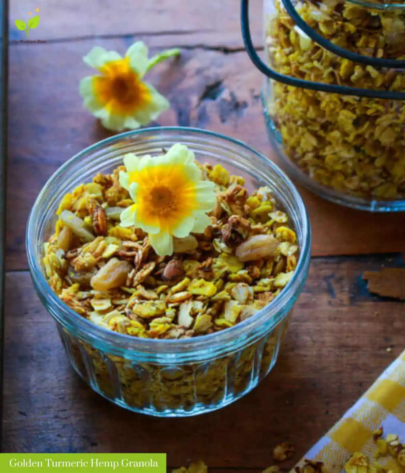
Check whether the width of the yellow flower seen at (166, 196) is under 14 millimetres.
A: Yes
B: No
B
